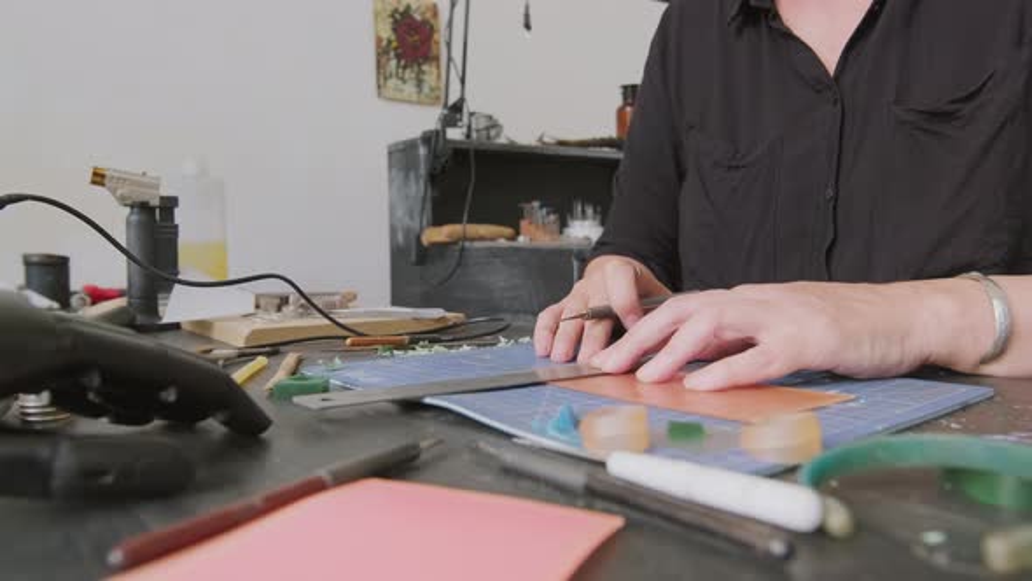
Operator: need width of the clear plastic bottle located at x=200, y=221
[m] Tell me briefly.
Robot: Around 0.050 metres, I'd say.
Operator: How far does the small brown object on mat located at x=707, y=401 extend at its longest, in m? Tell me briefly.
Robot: Looks like 0.142 metres.
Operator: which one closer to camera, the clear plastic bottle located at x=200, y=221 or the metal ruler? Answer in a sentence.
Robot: The metal ruler is nearer the lens.
